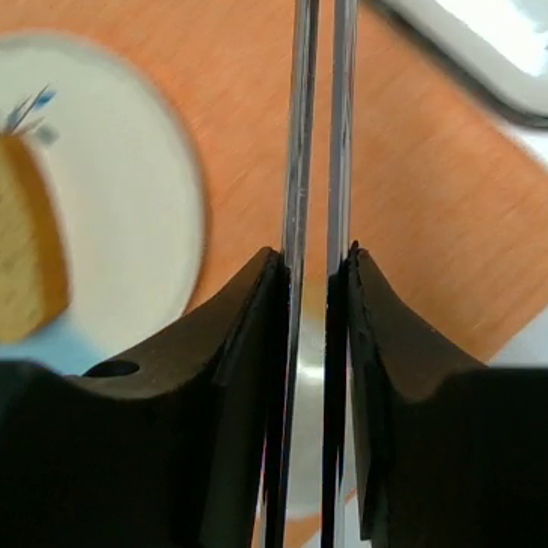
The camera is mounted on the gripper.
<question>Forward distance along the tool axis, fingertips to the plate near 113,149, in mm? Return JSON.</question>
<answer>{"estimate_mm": 146}</answer>
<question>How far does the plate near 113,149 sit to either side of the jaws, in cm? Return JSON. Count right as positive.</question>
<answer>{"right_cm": -12.1}</answer>
